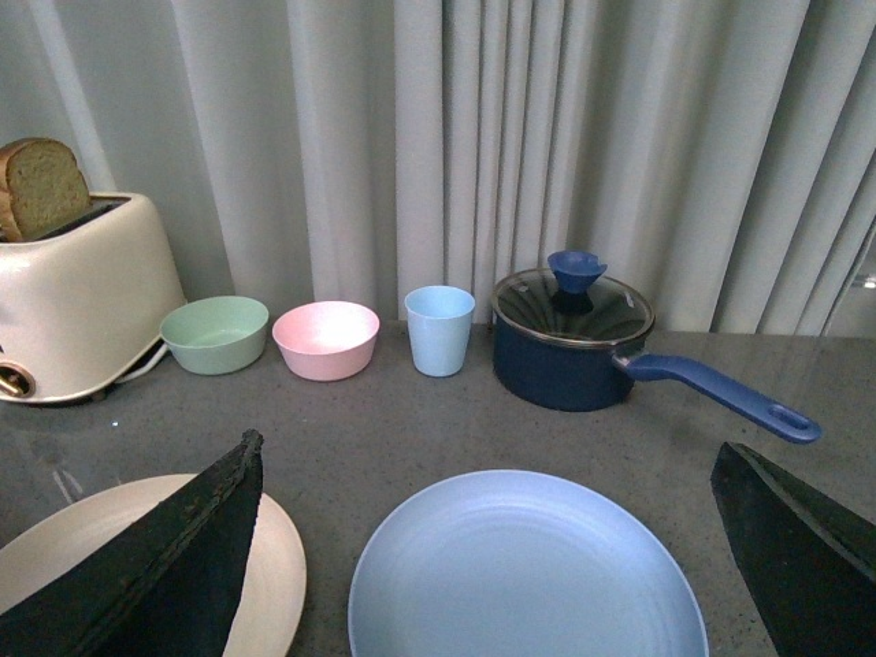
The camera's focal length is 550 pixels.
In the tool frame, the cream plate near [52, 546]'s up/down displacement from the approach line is 248 mm down.
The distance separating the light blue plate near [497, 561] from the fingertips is 326 mm.
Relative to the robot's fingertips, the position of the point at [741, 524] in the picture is lower.
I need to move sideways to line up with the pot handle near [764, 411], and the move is 242 mm right.
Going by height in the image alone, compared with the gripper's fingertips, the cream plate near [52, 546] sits lower.
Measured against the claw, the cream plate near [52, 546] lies left.
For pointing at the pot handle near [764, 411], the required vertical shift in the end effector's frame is down.
